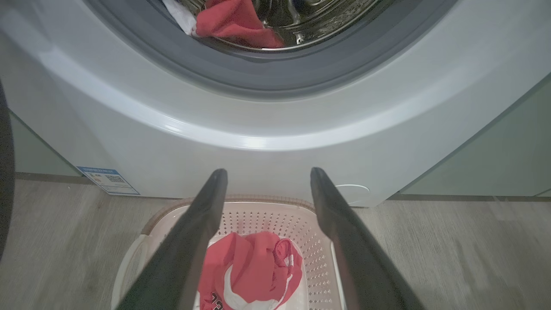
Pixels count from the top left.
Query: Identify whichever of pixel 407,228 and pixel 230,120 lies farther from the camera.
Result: Pixel 407,228.
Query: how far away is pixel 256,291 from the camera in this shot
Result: 33.8 cm.
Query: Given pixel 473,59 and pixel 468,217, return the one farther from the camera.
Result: Pixel 468,217.
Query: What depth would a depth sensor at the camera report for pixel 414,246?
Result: 51.4 cm.
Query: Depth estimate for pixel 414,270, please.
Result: 48.0 cm.
